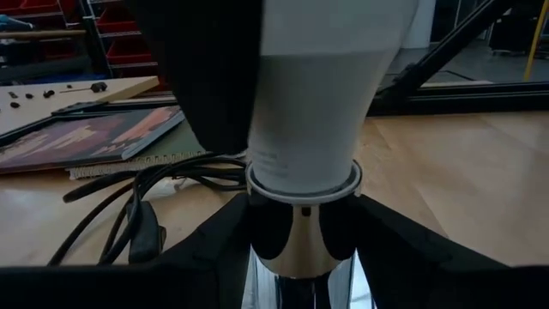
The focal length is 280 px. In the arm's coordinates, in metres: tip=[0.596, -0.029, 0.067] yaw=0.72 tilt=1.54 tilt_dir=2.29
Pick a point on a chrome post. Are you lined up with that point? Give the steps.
Chrome post: pixel (300, 250)
Spot straight below the gripper: below the picture
Error right in the picture ≈ -0.003 m
Error up in the picture ≈ -0.023 m, after correcting for the viewing angle (in raw pixels, the point is above the landing spot)
Picture right, in the arm's axes = (cos(yaw), sin(yaw)) = (cos(0.72), sin(0.72)) = (0.752, 0.659)
Picture up, in the arm's axes = (-sin(yaw), cos(yaw)) = (-0.659, 0.752)
Move = error right × picture right + error up × picture up = -0.003 × (0.752, 0.659) + (-0.023) × (-0.659, 0.752) = (0.013, -0.019) m
New position = tip + move = (0.596, -0.029) + (0.013, -0.019) = (0.609, -0.048) m
Length of the move = √(0.013² + (-0.019)²) = 0.023 m
Lined up (within 0.02 m)? 0.023 ≥ 0.02, so no
